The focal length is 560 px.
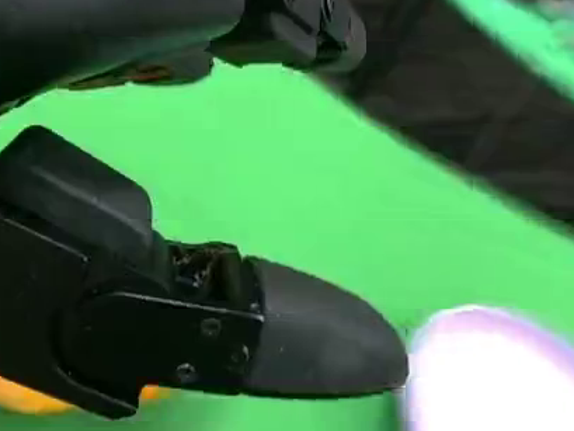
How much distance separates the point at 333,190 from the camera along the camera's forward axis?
419mm

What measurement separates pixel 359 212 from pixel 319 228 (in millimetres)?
52

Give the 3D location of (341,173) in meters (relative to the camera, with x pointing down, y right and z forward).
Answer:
(-0.034, 0.043, 0.445)

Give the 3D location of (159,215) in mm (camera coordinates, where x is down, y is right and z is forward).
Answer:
(0, -71, 306)

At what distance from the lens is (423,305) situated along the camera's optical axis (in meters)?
0.363

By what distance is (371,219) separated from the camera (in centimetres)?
41.3

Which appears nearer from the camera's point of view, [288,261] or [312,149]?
[288,261]

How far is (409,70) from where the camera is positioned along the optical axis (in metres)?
0.950

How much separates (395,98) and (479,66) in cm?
14.8

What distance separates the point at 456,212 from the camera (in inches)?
19.36

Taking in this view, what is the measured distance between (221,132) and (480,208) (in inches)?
10.42

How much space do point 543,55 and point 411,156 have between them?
531 mm

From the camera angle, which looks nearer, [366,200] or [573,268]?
[366,200]

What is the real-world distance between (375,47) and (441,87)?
13.3cm

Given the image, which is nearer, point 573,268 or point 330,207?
point 330,207

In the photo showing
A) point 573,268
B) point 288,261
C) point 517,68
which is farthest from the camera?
point 517,68

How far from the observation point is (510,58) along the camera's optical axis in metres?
0.907

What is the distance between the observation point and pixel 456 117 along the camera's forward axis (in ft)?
3.189

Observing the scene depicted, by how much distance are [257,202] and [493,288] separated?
0.635 feet

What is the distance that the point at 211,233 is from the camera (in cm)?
31.6

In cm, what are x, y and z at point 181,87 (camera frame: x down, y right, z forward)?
(-10.2, -8.3, 42.9)

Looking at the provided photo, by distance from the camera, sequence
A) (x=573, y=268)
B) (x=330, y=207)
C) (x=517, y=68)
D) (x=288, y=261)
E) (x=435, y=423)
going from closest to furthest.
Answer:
(x=435, y=423) < (x=288, y=261) < (x=330, y=207) < (x=573, y=268) < (x=517, y=68)

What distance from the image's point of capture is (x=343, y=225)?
389mm
